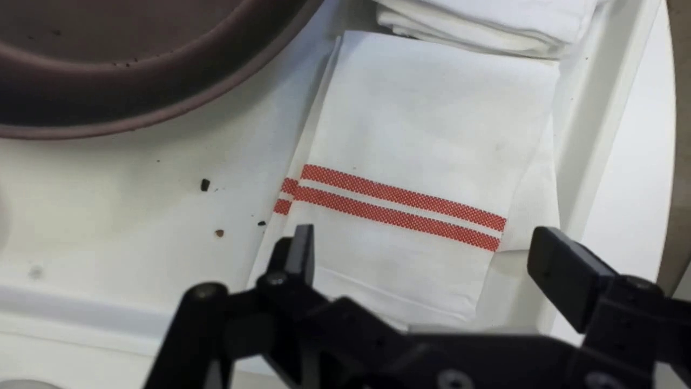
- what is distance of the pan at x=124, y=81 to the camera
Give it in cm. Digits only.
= 23.1
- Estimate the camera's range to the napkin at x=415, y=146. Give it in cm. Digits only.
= 25.1
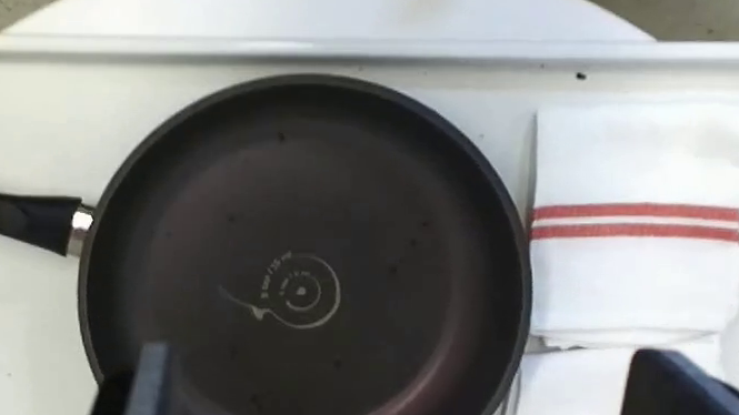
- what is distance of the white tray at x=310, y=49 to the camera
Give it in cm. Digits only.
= 61.0
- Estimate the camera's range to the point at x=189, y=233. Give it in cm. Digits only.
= 60.2
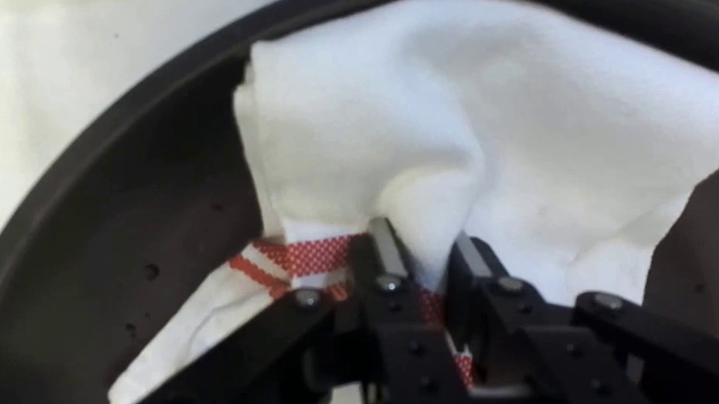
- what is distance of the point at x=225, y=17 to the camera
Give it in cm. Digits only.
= 18.2
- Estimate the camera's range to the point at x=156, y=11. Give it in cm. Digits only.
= 17.8
